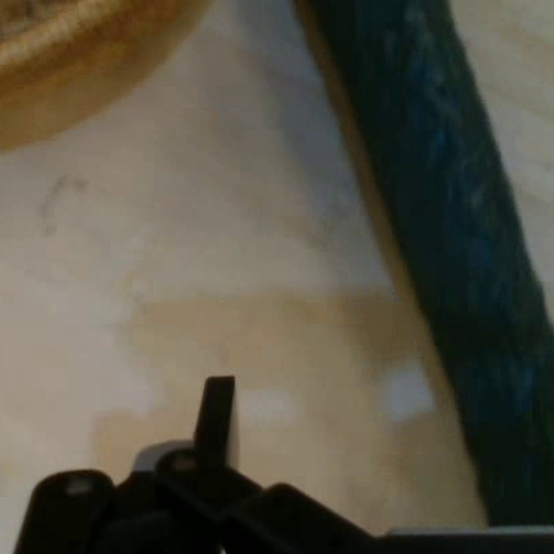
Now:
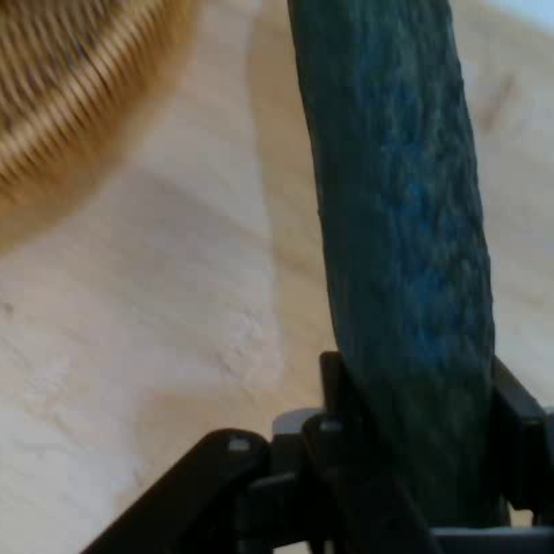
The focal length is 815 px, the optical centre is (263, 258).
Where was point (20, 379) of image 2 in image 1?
[99, 256]
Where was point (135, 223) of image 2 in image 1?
[208, 92]
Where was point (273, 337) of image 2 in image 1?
[360, 205]
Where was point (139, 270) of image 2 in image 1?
[216, 141]
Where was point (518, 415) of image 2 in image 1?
on the gripper
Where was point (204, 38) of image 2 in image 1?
out of view
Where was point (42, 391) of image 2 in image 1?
[122, 267]
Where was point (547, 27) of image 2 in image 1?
out of view
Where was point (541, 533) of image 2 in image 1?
on the gripper
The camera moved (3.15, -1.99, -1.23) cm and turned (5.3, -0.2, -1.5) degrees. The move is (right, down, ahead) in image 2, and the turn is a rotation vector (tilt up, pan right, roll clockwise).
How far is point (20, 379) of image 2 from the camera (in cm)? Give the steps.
Match in image 1: (99, 256)
Lens distortion: small
With the camera's turn undone = (99, 256) rotated by (-5.3, 0.2, 1.5) degrees = (100, 327)
Shift in x = 100 - 20 = 80 px
Pixels from centre = 100 - 263 = -163 px
Depth = (focal length * move right - pixels from centre * move ahead) / shift = (815 * 3.15 - (-163) * (-1.23)) / 80 = (2567.25 - 200.49) / 80 = 2366.76 / 80 = 29.6 cm
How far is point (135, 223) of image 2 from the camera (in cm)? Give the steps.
Match in image 1: (208, 92)
Lens distortion: small
With the camera's turn undone = (208, 92) rotated by (-5.3, 0.2, 1.5) degrees = (215, 168)
Shift in x = 215 - 135 = 80 px
Pixels from centre = 215 - 263 = -48 px
Depth = (focal length * move right - pixels from centre * move ahead) / shift = (815 * 3.15 - (-48) * (-1.23)) / 80 = (2567.25 - 59.04) / 80 = 2508.21 / 80 = 31.4 cm
